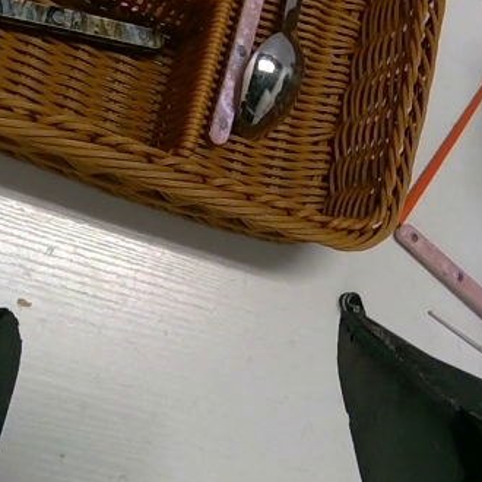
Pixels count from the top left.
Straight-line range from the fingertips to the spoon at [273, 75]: 22.3 centimetres.
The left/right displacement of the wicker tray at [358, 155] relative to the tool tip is 9.9 centimetres to the right.
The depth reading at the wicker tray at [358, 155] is 33.7 centimetres.
